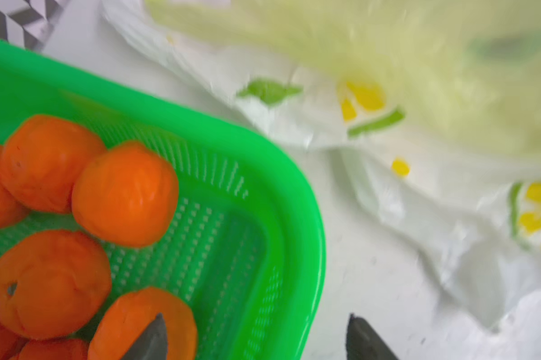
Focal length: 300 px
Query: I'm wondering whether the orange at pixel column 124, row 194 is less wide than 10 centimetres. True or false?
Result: true
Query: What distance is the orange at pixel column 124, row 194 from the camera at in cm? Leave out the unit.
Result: 19.5
